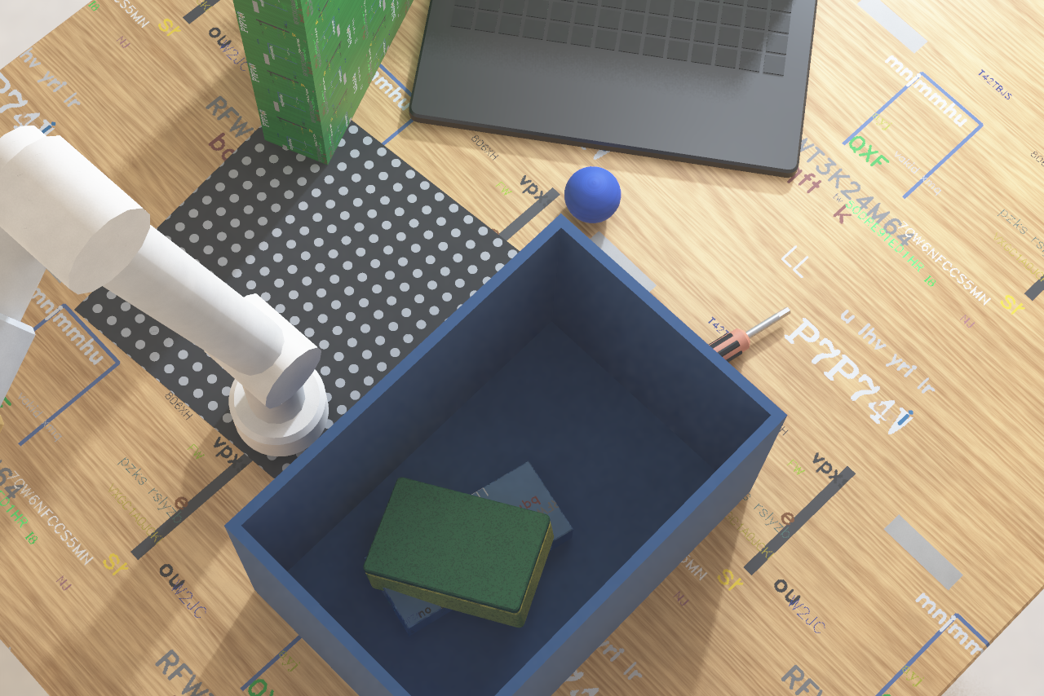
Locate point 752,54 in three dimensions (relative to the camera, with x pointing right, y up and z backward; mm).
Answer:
(180, 230, -1454)

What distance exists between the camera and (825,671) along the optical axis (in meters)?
1.295

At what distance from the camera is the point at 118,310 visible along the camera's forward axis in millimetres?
1378

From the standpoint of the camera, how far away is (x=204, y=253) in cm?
139.6

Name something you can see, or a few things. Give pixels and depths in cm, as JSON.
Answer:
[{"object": "ball", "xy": [592, 195], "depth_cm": 137.7}]

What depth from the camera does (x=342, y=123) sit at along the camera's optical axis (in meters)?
1.417

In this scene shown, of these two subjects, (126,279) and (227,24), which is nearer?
(126,279)

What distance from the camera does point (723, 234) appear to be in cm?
141.3

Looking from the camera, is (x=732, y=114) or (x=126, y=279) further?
(x=732, y=114)

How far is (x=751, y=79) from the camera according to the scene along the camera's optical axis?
4.748ft

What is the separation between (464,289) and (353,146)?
0.483 ft

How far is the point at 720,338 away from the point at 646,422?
8.4 centimetres

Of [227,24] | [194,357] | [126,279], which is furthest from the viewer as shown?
[227,24]

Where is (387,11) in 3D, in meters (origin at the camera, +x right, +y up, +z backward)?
(-0.103, 0.256, -1.415)

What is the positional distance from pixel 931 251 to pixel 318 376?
1.551 feet

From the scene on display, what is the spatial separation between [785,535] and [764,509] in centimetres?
2.3

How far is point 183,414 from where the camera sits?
4.433 ft

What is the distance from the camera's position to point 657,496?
4.377ft
